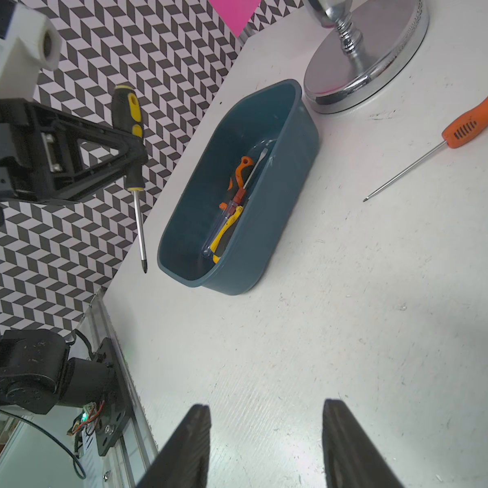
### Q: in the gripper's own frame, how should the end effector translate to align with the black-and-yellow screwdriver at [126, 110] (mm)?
left: 115 mm, up: 87 mm

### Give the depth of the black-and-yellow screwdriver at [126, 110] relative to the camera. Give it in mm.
253 mm

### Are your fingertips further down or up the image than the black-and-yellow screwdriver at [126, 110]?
down

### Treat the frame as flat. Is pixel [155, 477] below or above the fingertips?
below

